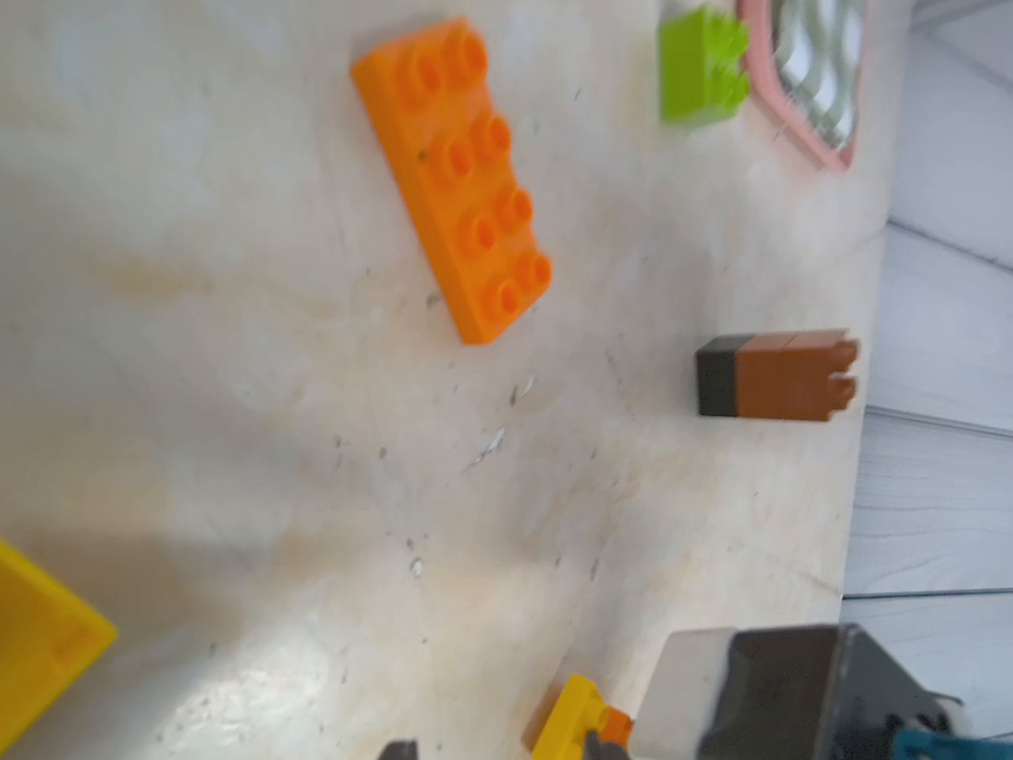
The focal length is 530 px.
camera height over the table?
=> about 10.5 cm
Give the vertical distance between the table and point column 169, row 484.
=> about 0.0 cm
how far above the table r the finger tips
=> about 4.7 cm
